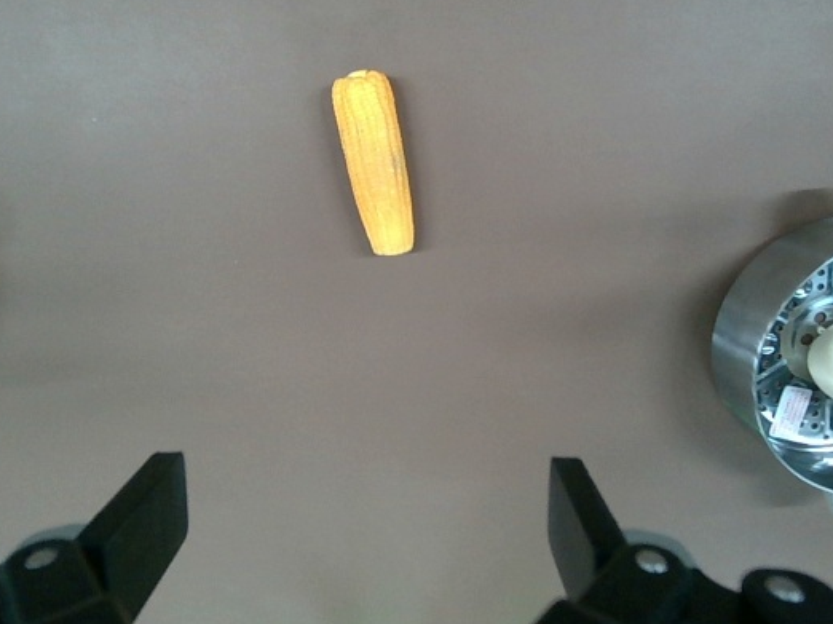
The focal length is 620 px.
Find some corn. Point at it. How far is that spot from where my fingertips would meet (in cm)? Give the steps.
Where the fingertips would meet: pixel (373, 471), depth ≈ 16.4 cm
Corn: pixel (363, 96), depth ≈ 49.2 cm
Forward = object depth − fingertip depth = 49.2 − 16.4 = 32.8 cm
Right of the fingertips ≈ -3.0 cm
Down from the fingertips ≈ -17.9 cm
Straight-line distance = √(forward² + right² + down²) = √(32.8² + (-3.0)² + (-17.9)²) = 37.5 cm
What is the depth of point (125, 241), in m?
0.563
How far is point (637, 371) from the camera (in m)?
0.596
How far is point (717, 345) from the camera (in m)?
0.575
